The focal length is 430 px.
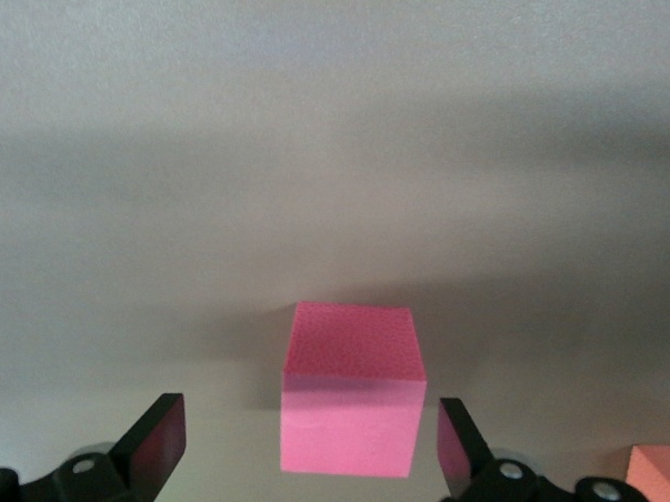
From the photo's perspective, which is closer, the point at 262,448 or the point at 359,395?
the point at 359,395

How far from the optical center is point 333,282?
22.4 cm

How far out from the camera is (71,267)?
0.740 feet

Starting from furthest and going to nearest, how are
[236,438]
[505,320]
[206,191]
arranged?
[236,438], [505,320], [206,191]

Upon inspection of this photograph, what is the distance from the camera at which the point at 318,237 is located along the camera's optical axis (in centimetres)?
21.4

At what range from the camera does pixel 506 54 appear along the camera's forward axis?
17.9 cm

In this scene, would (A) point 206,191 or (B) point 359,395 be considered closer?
(B) point 359,395

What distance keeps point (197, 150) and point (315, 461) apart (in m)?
0.153

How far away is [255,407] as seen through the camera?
26.0 centimetres

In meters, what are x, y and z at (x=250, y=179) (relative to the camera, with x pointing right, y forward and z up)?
(-0.040, 0.204, 0.034)

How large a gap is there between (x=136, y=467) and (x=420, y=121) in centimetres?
16.6

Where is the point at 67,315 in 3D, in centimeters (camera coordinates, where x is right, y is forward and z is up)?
(-14.9, 23.8, -3.6)

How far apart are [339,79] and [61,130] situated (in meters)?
0.129

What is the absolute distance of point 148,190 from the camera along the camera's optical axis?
8.18 inches

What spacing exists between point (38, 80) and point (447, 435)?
0.220 m

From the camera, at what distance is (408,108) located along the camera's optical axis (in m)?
0.189

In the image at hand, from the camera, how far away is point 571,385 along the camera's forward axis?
9.71 inches

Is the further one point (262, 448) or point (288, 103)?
point (262, 448)

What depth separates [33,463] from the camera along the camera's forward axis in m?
0.286

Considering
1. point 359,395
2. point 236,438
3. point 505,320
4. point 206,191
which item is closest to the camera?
point 359,395

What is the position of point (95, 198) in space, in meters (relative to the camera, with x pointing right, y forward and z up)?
(-0.117, 0.210, 0.026)

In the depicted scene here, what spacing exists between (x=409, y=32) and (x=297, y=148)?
6.8 centimetres

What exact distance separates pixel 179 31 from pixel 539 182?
0.173m
